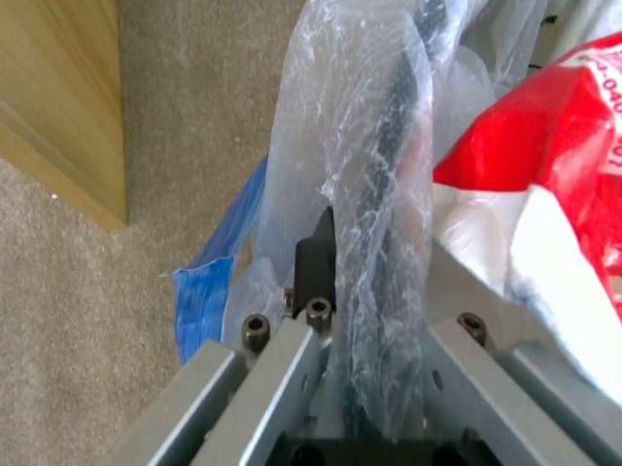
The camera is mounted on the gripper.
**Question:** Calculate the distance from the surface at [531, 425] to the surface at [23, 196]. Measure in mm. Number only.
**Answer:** 506

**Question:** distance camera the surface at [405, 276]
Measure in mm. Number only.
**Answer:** 101

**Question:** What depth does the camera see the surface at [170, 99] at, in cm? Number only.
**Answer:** 42.2

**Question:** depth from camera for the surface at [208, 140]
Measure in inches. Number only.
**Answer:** 16.5

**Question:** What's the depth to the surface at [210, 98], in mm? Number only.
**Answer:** 429

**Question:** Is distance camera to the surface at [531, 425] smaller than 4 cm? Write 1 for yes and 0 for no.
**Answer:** 0

